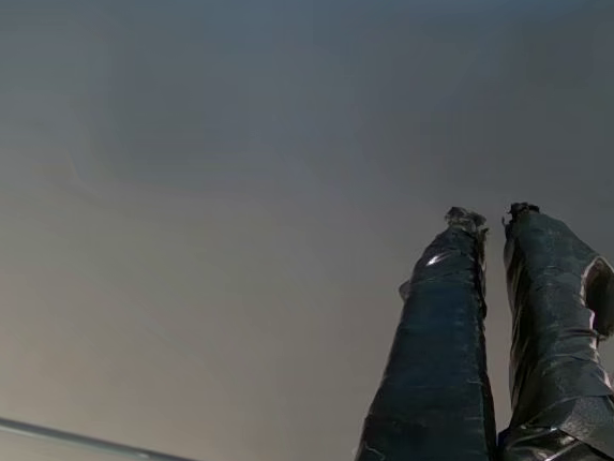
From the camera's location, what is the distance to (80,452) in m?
0.459

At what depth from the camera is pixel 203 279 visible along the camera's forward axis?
0.918ft

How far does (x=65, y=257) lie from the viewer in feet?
0.976

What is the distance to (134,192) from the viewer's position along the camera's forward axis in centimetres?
25.4

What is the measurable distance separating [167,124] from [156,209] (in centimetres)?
4.0

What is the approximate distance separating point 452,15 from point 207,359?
210mm

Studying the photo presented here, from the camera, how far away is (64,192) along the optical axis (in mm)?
266

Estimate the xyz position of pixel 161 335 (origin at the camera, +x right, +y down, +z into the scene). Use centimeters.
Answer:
(-6.3, 4.7, 32.0)

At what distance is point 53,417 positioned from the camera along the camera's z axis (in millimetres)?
425

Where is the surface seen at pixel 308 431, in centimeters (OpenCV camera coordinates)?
(0.1, 10.3, 35.4)

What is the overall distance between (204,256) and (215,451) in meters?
0.179

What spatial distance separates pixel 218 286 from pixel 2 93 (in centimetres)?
9.7

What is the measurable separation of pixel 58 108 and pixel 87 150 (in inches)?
0.64

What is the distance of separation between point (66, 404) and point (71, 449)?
0.216 ft

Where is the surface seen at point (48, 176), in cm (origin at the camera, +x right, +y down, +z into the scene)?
(-8.8, -1.8, 26.2)

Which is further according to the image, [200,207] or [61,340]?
[61,340]

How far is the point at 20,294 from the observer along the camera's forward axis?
1.078 feet

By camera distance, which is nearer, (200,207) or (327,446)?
(200,207)

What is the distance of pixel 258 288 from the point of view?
27.1cm

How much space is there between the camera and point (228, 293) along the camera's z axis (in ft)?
0.919

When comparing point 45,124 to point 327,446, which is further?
point 327,446
